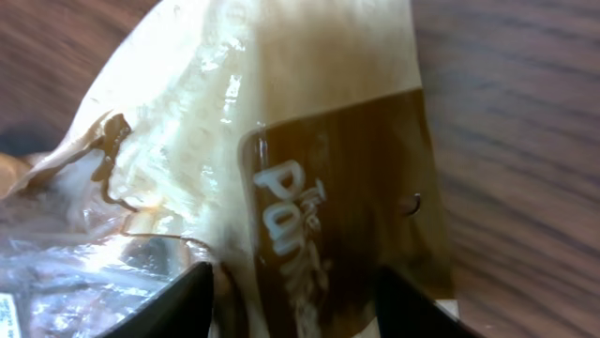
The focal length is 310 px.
Input: Camera distance of point (x=68, y=122)? Answer in a sentence.
Output: Point (x=68, y=122) sits 12.6 cm from the camera.
Input: How much is the distance from point (x=515, y=30) to point (x=324, y=55)? Answer in a sentence.
Output: A straight line from point (x=515, y=30) to point (x=324, y=55) would be 5.1 cm long.
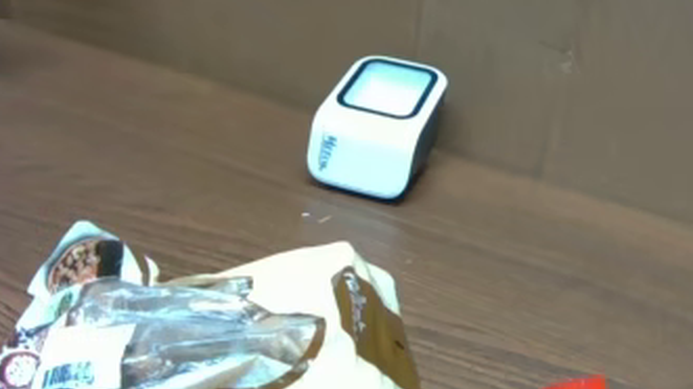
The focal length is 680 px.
Input: Camera distance of point (x=681, y=337)? Answer in a sentence.
Output: Point (x=681, y=337) sits 42.5 cm from the camera.
Input: How much is the distance from point (x=214, y=57) to point (x=122, y=300)? Answer in a sentence.
Output: A straight line from point (x=214, y=57) to point (x=122, y=300) would be 48.9 cm long.
